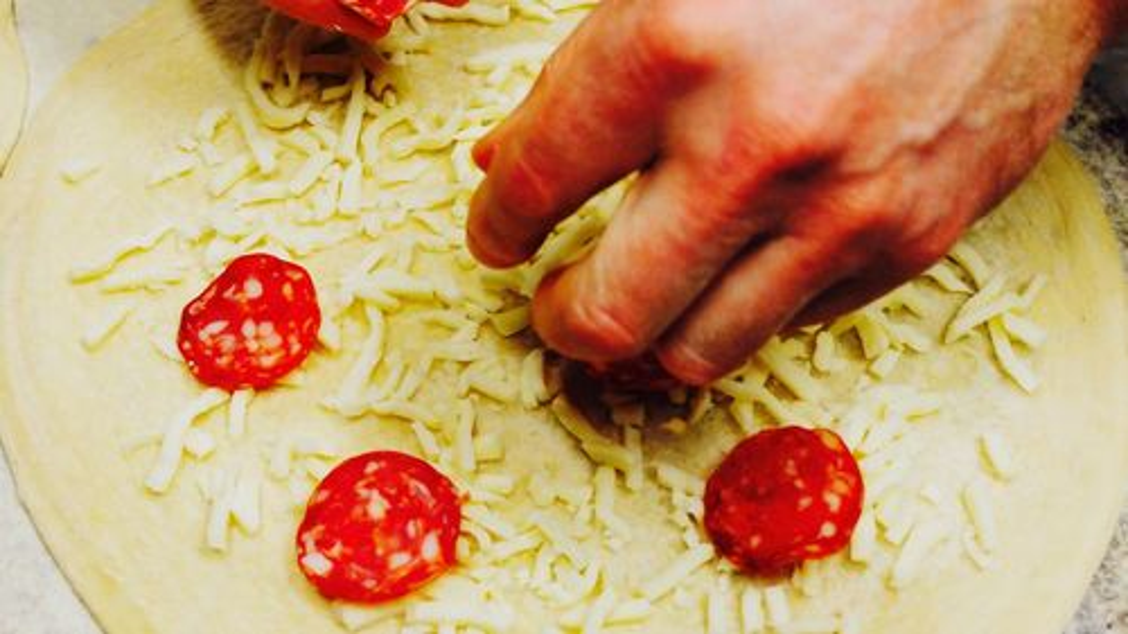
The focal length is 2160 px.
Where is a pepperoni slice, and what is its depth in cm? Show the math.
Pixel: (380, 529)
Endpoints: (303, 571), (452, 486)
Size in the image = sqrt((452 - 303)^2 + (571 - 486)^2) = 172 px
Physical size: about 4.1 cm
Distance from the camera = focal length * physical size / size in the image = 2160 * 4.1 / 172 = 51.5 cm
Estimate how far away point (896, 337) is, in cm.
55.9
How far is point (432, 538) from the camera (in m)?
0.52
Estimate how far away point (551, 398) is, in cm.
54.9
